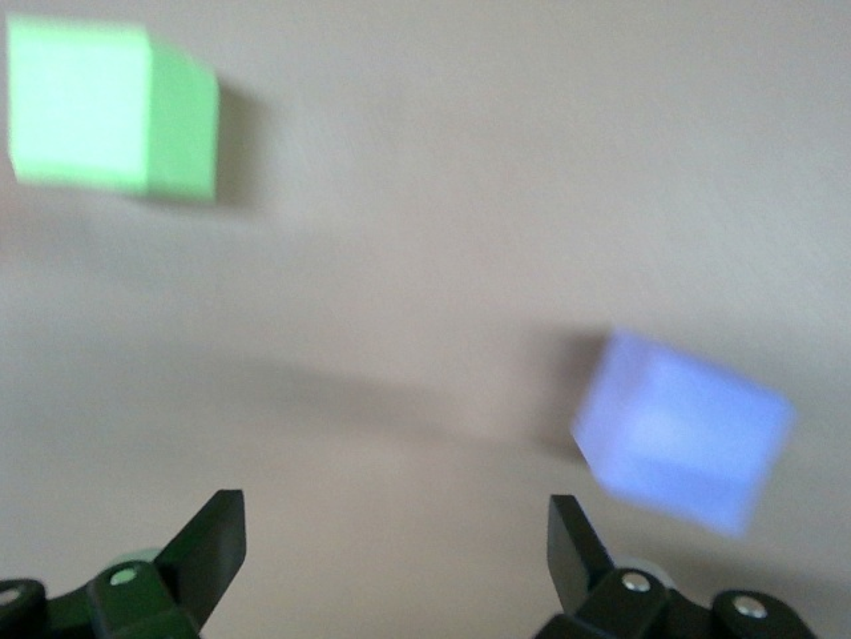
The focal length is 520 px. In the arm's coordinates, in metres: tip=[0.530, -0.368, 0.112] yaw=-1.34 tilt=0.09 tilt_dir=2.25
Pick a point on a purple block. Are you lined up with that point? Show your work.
Purple block: pixel (685, 431)
Going straight down, the gripper lands at: (427, 413)
Gap right in the image ≈ 0.111 m
Gap up in the image ≈ 0.011 m (measured in the arm's xy plane; from this camera angle, the point appears below the landing spot)
Image right, in the arm's axes = (cos(yaw), sin(yaw)) = (cos(-1.34), sin(-1.34)) = (0.229, -0.973)
Image up, in the arm's axes = (-sin(yaw), cos(yaw)) = (0.973, 0.229)
Move = gap right × image right + gap up × image up = 0.111 × (0.229, -0.973) + 0.011 × (0.973, 0.229) = (0.036, -0.105) m
Target = tip + move = (0.530, -0.368) + (0.036, -0.105) = (0.566, -0.473) m
Distance to move = √(0.036² + (-0.105)²) = 0.111 m
Lined up (within 0.02 m)? 0.111 ≥ 0.02, so no
